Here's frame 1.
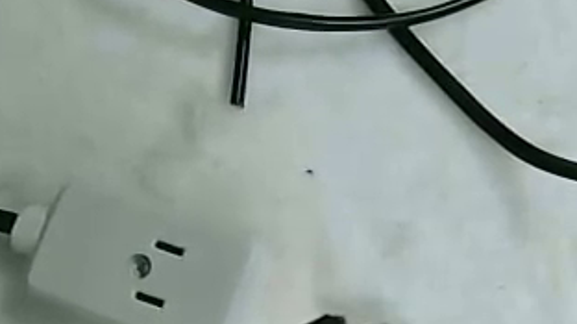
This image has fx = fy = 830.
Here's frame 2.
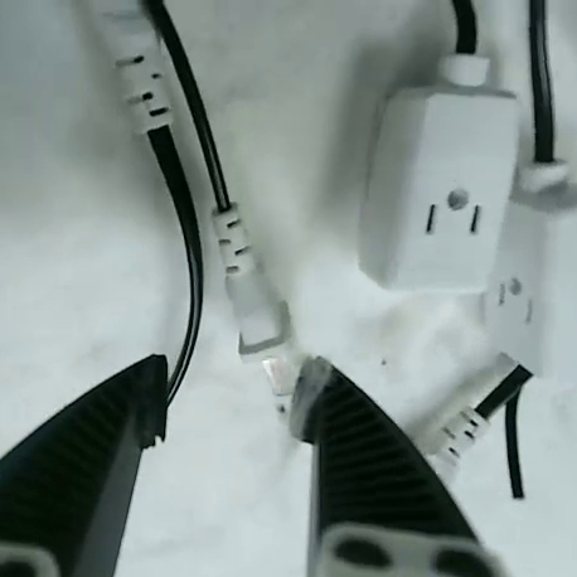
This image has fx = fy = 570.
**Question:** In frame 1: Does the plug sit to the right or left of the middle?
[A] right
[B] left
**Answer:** [B]

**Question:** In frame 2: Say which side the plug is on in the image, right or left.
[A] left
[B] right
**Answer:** [B]

